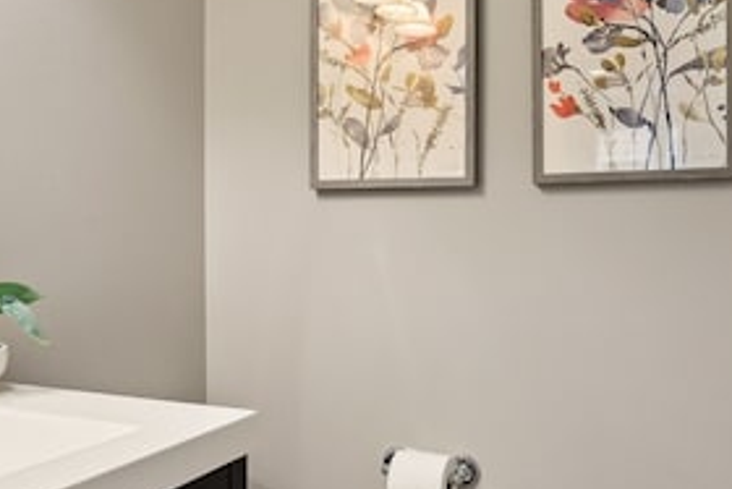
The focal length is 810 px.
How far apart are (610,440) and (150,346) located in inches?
40.8

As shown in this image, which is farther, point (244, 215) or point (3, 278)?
point (244, 215)

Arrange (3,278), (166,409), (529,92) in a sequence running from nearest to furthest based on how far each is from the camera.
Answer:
1. (166,409)
2. (3,278)
3. (529,92)

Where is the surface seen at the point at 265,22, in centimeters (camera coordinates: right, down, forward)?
(-25, -55, 202)

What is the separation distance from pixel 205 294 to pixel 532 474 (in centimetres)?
92

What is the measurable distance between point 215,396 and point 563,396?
2.88 feet

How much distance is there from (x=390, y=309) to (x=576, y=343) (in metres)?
0.43

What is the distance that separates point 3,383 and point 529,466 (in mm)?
1080

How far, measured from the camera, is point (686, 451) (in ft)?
5.40

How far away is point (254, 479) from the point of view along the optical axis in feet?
6.65

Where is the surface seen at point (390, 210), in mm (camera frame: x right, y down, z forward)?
(56, -77, 1885)

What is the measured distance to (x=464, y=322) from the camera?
1818mm

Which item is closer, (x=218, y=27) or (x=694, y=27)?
(x=694, y=27)

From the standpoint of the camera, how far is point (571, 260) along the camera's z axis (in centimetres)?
173

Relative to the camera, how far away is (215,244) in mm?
2069

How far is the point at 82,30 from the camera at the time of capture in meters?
1.67

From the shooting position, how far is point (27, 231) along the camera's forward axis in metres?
1.52

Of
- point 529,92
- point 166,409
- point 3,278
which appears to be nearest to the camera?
point 166,409

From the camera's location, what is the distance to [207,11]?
208 centimetres

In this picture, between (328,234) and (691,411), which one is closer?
(691,411)

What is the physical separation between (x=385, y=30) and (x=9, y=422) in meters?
1.18

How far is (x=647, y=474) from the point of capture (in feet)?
5.49

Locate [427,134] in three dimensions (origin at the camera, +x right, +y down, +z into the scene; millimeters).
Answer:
(136, -245, 1833)
